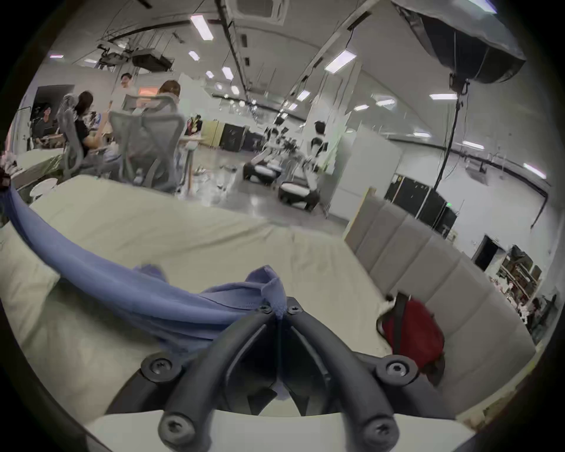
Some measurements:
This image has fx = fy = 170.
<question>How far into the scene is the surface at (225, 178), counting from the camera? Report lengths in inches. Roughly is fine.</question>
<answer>I'd estimate 123 in.</answer>
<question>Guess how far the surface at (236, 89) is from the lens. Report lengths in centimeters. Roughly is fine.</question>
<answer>Maybe 580 cm.</answer>
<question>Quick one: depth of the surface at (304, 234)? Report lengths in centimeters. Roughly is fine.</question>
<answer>Approximately 90 cm.</answer>
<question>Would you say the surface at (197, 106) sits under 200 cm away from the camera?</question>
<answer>no</answer>
